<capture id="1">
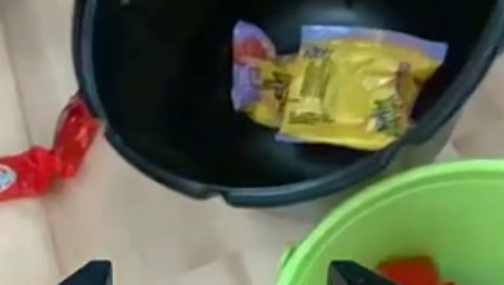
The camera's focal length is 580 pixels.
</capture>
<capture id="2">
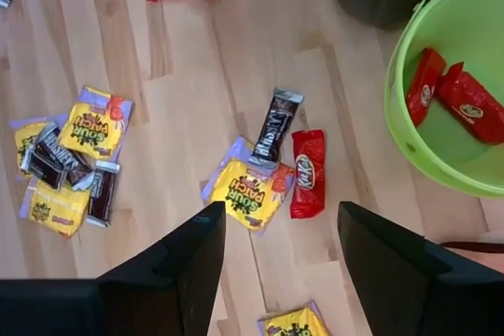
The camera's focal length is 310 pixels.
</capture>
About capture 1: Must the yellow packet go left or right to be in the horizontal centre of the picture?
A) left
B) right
A
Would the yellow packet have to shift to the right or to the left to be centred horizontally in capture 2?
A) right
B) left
A
